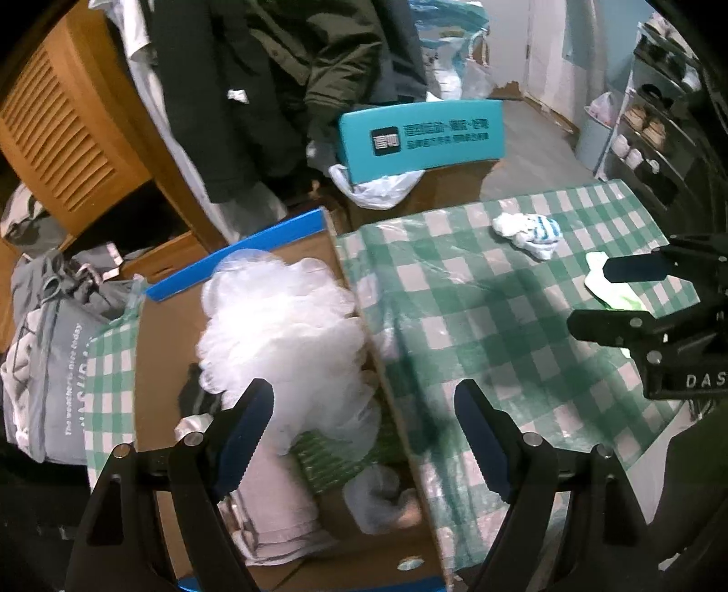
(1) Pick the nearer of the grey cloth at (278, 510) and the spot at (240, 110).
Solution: the grey cloth at (278, 510)
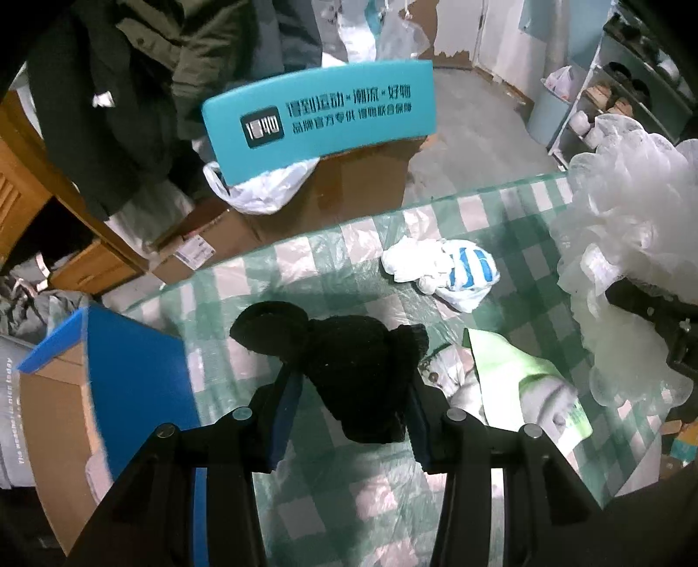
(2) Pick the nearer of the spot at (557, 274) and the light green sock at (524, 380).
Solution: the light green sock at (524, 380)
